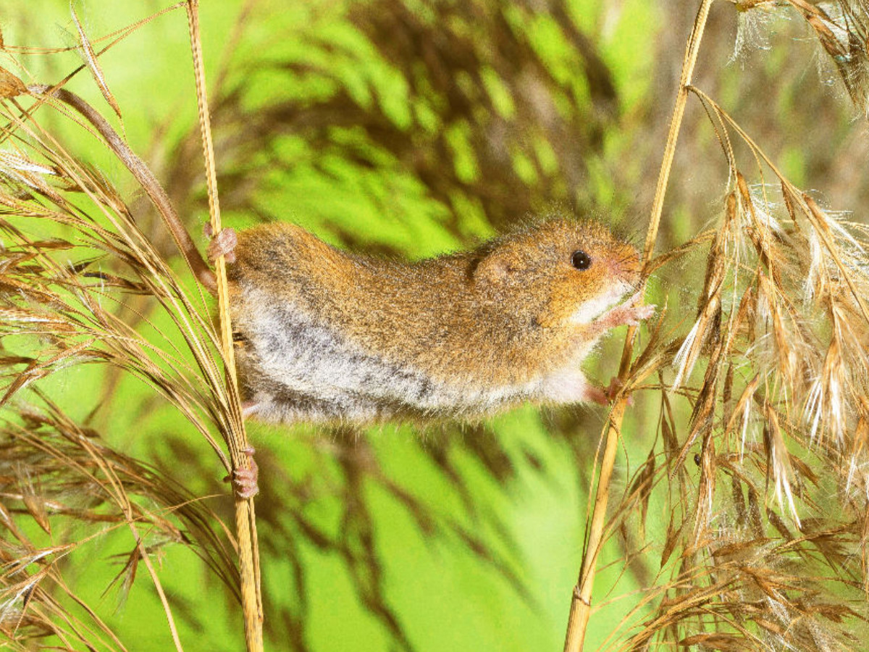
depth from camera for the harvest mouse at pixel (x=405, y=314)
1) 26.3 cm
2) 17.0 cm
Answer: 2) 17.0 cm
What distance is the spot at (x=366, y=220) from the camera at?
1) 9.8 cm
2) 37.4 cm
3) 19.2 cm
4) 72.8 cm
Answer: 3) 19.2 cm
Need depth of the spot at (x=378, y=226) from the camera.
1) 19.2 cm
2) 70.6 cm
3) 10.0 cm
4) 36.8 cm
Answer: 1) 19.2 cm
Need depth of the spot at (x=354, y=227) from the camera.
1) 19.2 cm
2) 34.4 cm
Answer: 1) 19.2 cm
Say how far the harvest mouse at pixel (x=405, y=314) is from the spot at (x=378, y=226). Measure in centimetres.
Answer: 2.6 cm
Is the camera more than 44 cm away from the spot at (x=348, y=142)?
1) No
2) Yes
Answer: 1) No
